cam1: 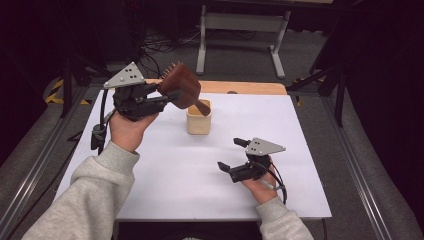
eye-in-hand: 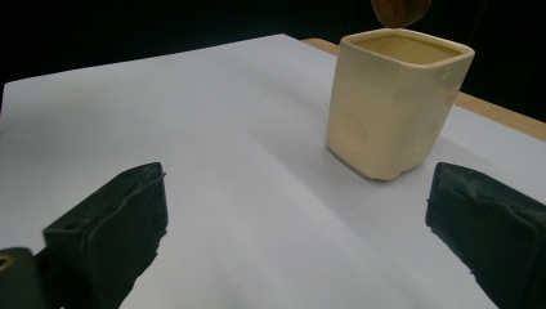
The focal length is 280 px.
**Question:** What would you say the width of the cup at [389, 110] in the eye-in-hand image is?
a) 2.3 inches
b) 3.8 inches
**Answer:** b)

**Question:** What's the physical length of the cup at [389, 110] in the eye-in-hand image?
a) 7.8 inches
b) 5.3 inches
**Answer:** b)

